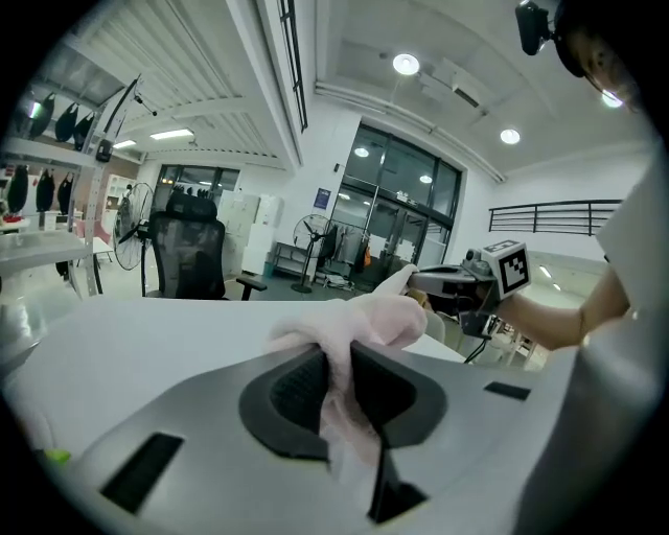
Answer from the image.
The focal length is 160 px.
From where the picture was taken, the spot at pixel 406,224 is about three hundred eighty-four centimetres away.
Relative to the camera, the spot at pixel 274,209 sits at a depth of two hundred ninety-seven centimetres.
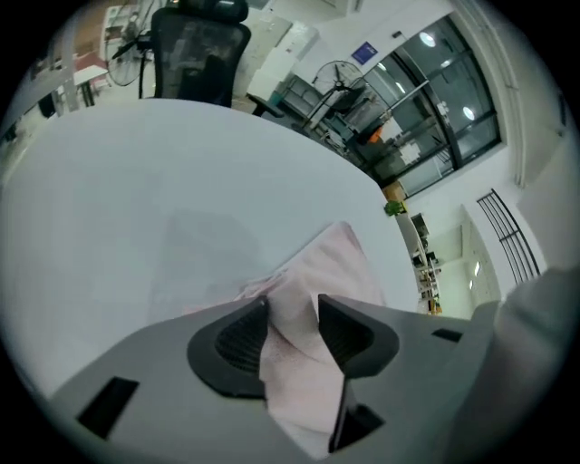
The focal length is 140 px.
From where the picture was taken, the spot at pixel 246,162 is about eighteen centimetres away.
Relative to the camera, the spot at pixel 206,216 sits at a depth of thirteen centimetres.
